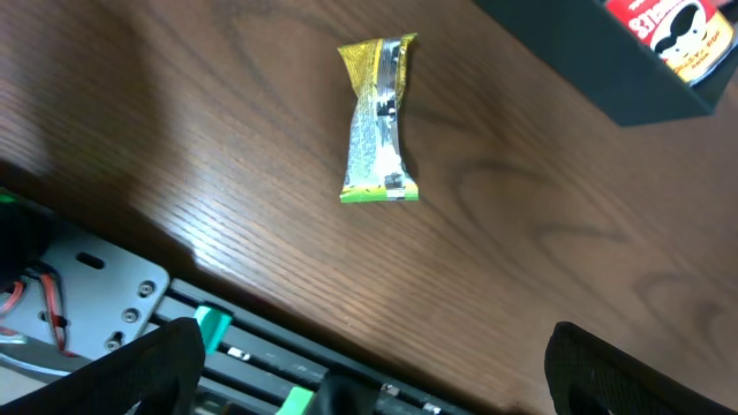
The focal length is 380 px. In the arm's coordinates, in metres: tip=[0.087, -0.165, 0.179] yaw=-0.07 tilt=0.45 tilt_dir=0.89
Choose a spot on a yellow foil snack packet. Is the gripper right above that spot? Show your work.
Yellow foil snack packet: at (377, 182)
Spot straight below the gripper: (301, 230)
Offset right in the image ≈ 0.051 m
Offset up in the image ≈ 0.037 m
Image right, in the arm's axes = (cos(yaw), sin(yaw)) = (cos(-0.07), sin(-0.07)) = (0.998, -0.070)
Image up, in the arm's axes = (-sin(yaw), cos(yaw)) = (0.070, 0.998)
Move = offset right · image right + offset up · image up = 0.051 · (0.998, -0.070) + 0.037 · (0.070, 0.998) = (0.053, 0.033) m
Goal = tip + move = (0.087, -0.165) + (0.053, 0.033) = (0.140, -0.132) m
Distance to move = √(0.053² + 0.033²) = 0.062 m
Lined up (within 0.02 m)? 0.062 ≥ 0.02, so no
